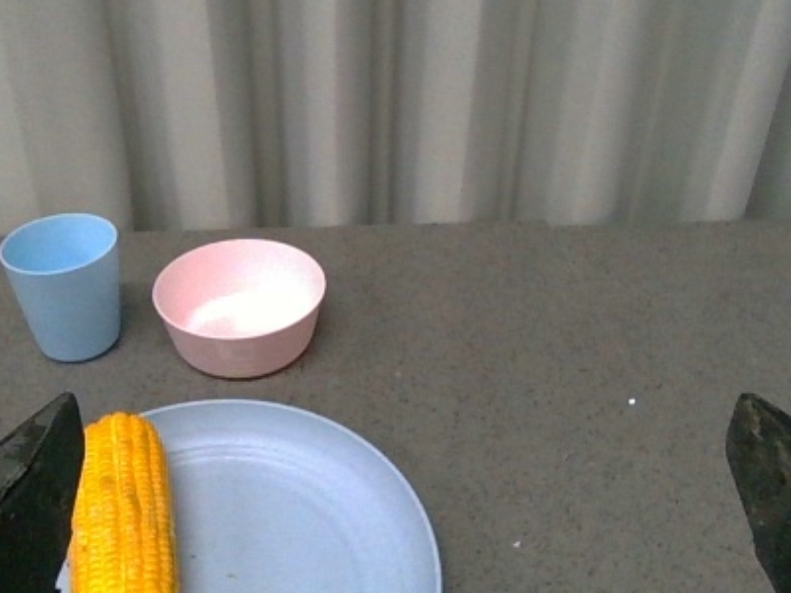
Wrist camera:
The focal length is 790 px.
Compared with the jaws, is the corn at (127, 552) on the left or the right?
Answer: left
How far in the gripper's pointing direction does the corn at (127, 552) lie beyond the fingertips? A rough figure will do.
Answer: 6 inches
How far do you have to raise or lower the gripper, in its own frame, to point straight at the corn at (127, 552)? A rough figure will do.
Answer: 9 inches down
